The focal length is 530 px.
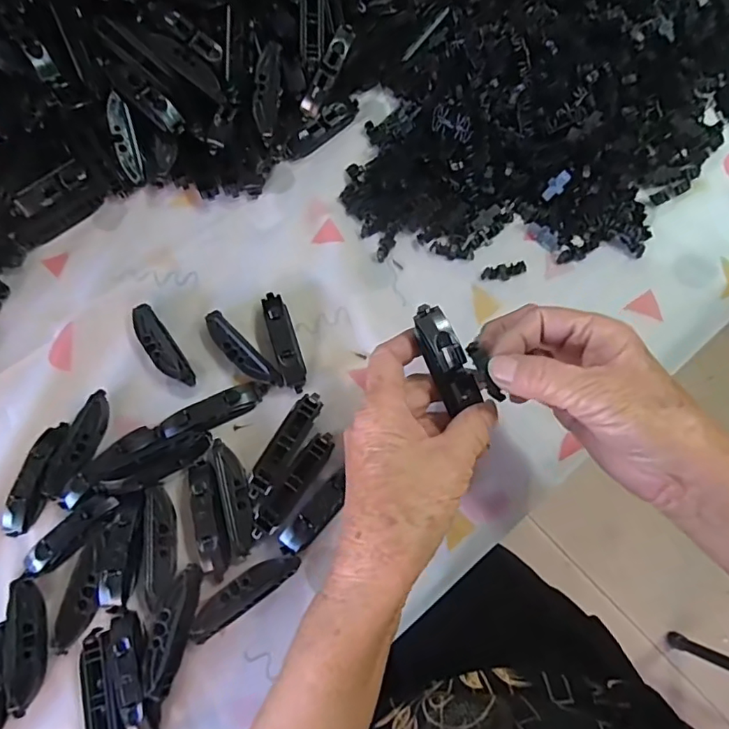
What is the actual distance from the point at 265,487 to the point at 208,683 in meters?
0.128

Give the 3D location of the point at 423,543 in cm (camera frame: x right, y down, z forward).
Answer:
(2.8, 8.5, 25.1)

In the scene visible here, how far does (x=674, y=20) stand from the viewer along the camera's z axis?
1.432ft

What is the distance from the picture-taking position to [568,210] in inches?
17.00

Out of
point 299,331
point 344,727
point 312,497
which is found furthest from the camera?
point 299,331

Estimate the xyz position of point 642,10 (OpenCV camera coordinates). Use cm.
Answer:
(22.9, -29.1, 43.6)

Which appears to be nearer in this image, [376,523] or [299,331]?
[376,523]

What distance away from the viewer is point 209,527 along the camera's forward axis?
360mm

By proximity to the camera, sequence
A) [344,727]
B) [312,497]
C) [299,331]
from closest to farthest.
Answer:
[344,727] < [312,497] < [299,331]

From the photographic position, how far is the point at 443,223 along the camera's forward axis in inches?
17.26

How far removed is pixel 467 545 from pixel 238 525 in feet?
0.515

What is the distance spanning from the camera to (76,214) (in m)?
0.458

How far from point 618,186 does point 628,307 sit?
100 millimetres

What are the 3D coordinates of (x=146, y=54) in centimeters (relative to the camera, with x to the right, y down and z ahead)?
(-17.7, -25.1, 43.0)

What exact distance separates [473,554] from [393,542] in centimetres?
14.0

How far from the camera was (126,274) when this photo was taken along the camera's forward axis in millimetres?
439

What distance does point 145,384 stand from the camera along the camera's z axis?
0.413 meters

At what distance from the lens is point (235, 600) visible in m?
0.347

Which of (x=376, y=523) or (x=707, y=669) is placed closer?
(x=376, y=523)

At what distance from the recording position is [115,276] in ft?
1.437

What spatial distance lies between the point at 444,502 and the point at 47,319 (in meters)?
0.356

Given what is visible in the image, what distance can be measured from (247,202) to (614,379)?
33.6cm
